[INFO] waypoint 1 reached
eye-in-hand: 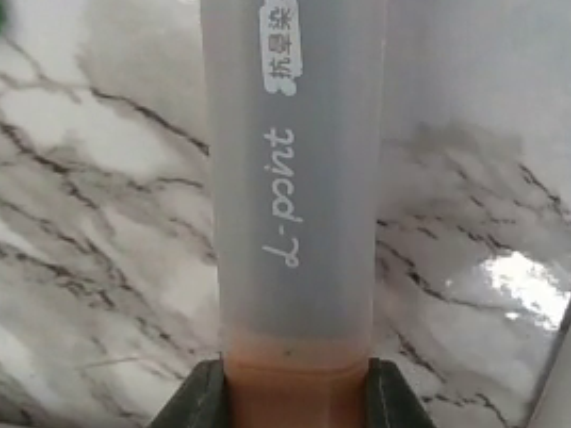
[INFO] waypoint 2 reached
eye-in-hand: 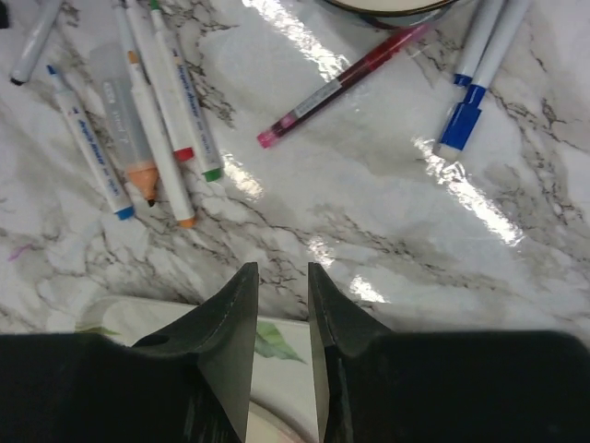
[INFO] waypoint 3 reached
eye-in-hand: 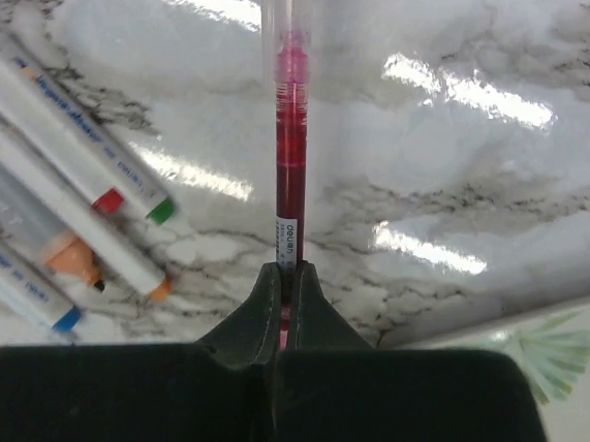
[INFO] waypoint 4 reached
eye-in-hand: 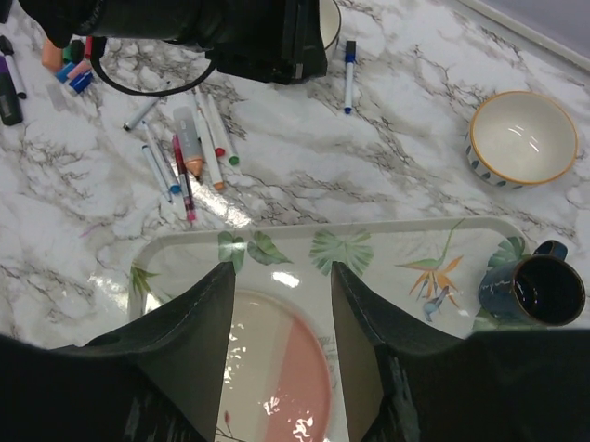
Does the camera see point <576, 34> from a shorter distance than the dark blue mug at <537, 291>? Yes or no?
No
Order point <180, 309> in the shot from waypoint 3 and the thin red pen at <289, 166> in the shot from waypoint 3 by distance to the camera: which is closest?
I'd say the thin red pen at <289, 166> in the shot from waypoint 3.
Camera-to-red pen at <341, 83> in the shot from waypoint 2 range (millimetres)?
Roughly 200 mm from the viewpoint.
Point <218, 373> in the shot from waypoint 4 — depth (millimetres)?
117 mm, roughly.
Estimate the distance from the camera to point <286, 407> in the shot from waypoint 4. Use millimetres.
Around 367 mm.
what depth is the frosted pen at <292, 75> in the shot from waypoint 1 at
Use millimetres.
Around 106 mm.
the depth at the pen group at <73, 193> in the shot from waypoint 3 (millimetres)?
It's about 167 mm away.
